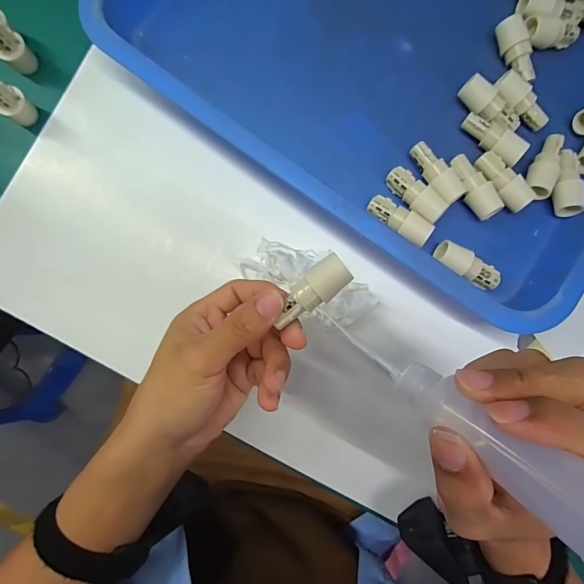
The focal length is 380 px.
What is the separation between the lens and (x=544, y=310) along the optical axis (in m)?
0.267

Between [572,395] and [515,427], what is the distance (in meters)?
0.029

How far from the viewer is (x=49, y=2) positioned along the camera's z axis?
0.350m

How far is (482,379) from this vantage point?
0.490ft

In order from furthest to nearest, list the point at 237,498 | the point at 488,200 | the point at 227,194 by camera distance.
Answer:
the point at 237,498 > the point at 227,194 > the point at 488,200

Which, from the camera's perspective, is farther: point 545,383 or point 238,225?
point 238,225

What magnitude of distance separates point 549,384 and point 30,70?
43.4cm

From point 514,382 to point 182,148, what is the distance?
0.984 ft

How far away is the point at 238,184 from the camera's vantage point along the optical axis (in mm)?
323

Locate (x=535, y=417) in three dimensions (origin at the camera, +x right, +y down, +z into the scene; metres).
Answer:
(0.088, 0.045, 0.131)

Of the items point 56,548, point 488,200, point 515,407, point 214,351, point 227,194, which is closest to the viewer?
point 515,407

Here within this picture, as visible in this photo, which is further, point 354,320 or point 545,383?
point 354,320

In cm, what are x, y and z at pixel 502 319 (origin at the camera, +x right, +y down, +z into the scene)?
(15.1, 2.0, 26.4)

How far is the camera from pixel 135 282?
345 millimetres

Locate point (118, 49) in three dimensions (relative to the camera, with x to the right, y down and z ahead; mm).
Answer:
(-127, -178, 286)

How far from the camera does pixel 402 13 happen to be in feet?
1.107

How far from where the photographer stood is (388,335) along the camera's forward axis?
0.319 metres

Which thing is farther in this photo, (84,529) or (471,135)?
(471,135)

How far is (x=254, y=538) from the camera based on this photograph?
0.352 m

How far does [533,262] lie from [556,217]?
0.043 metres

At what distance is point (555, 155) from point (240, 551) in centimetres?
43.2

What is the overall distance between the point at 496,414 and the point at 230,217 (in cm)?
25.3

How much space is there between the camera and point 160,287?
343 millimetres
